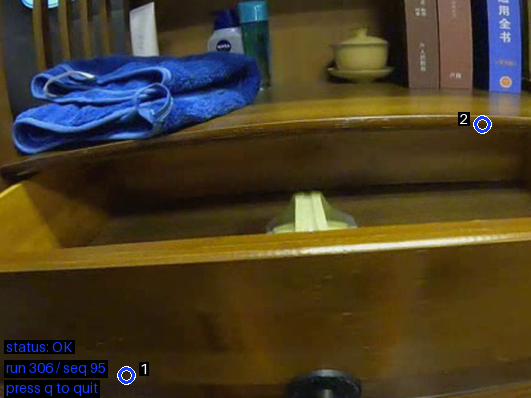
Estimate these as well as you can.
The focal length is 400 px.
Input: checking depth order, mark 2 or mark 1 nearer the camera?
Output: mark 1
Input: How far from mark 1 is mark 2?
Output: 26.6 centimetres
